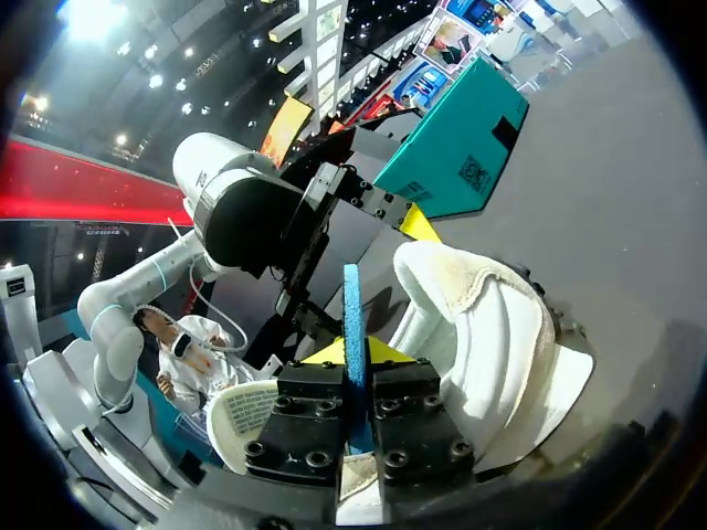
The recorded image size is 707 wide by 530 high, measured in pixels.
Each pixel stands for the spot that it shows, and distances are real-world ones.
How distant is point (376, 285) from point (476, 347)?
47.0cm

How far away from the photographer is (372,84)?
615.5 cm

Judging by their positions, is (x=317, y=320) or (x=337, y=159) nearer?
(x=317, y=320)

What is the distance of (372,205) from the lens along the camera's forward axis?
16.2 centimetres

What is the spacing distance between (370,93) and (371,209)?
7996 millimetres

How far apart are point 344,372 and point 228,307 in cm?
287.0

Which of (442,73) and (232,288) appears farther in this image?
(442,73)

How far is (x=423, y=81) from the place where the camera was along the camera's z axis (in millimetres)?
5553

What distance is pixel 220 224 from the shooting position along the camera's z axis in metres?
0.134

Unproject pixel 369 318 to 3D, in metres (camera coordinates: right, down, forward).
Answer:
(0.020, 0.124, 0.442)

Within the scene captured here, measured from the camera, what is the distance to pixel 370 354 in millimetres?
94

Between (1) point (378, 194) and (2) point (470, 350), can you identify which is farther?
(1) point (378, 194)

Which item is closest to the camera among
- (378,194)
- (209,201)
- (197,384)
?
(209,201)

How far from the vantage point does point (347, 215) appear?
8.343ft

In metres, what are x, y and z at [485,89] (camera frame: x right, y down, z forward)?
(0.219, -0.285, 0.287)

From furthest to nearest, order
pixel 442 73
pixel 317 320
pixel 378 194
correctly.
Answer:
pixel 442 73, pixel 317 320, pixel 378 194

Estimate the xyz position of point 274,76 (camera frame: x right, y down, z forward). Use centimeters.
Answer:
(-227.0, -478.7, 466.8)

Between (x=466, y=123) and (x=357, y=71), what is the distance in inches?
311.96

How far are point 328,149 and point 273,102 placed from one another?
15.703ft

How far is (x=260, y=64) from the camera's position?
4.005m

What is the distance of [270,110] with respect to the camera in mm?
5554

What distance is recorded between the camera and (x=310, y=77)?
5334mm

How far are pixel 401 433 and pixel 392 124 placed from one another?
2998 mm
